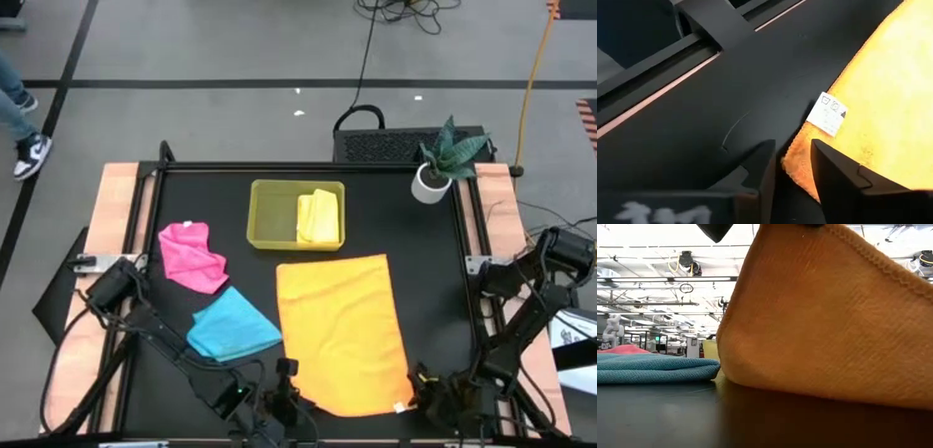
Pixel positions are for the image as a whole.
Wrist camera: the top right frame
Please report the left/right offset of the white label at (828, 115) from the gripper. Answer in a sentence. Laterally, the white label at (828, 115) lies away from the gripper tips by 23 millimeters to the right.
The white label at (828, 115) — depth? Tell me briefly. The white label at (828, 115) sits 122 millimeters from the camera.
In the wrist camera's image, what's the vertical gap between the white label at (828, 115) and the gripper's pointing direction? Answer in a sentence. Looking through the wrist camera, the vertical separation between the gripper's forward line and the white label at (828, 115) is 11 millimeters up.
